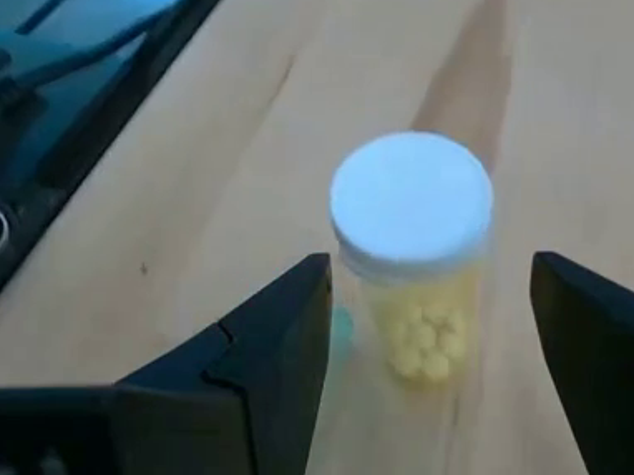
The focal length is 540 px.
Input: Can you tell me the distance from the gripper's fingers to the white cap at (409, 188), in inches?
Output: 1.1 in.
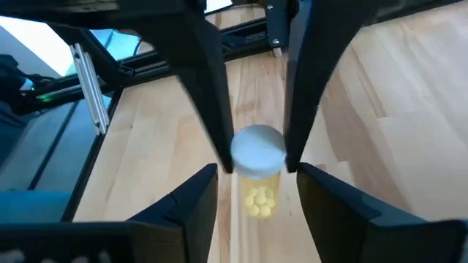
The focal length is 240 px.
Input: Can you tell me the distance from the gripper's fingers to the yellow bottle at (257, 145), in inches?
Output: 0.8 in.
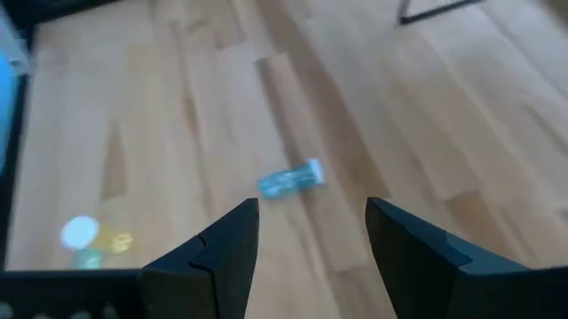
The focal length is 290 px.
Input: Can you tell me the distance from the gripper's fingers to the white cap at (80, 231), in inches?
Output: 9.2 in.
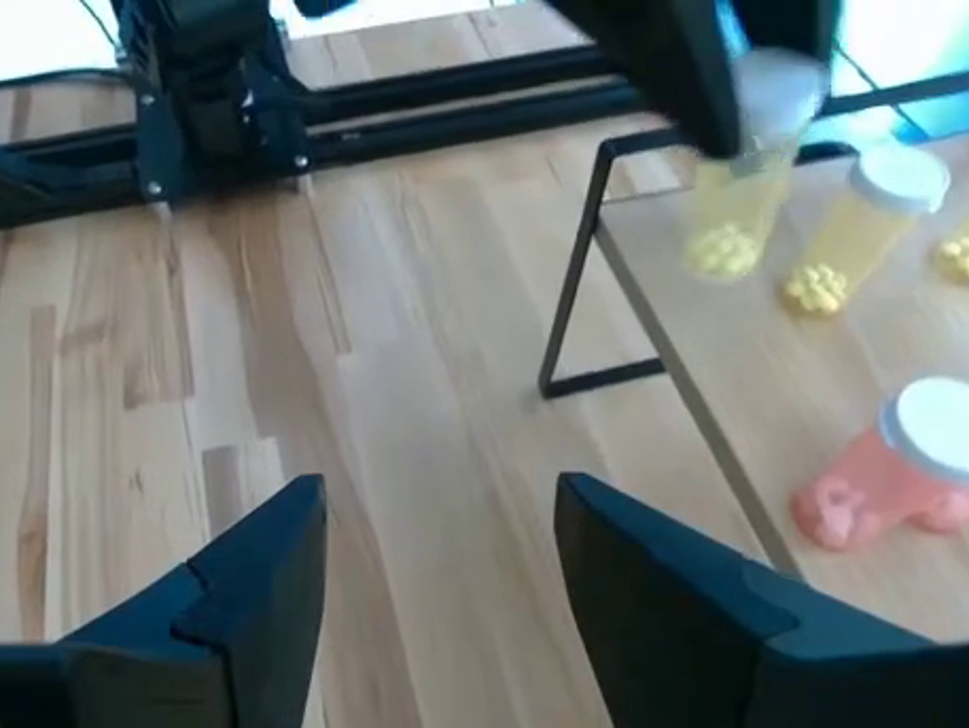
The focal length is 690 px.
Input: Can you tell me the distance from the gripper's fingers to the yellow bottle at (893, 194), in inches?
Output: 7.8 in.
